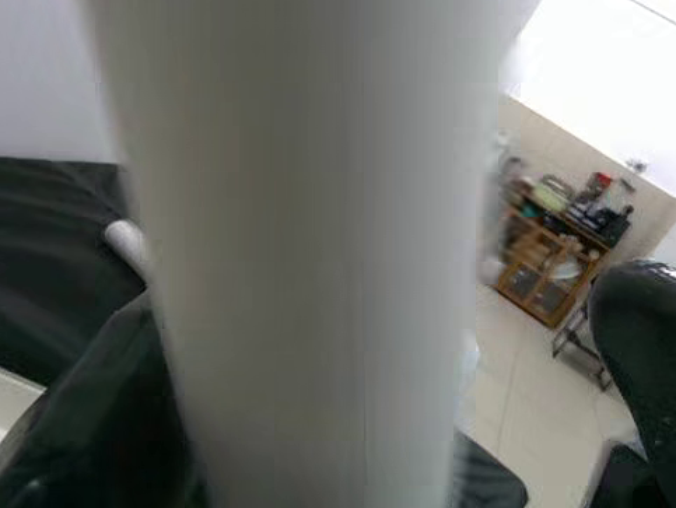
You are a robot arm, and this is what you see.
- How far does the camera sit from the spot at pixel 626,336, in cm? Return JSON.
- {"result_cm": 8.5}
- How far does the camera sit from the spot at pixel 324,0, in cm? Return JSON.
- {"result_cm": 4.5}
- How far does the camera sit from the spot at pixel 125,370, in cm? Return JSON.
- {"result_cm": 6.6}
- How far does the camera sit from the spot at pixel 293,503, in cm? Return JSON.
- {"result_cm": 6.7}
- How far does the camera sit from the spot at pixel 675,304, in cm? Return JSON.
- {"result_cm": 7.6}
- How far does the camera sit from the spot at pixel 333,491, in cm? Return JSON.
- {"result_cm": 6.6}
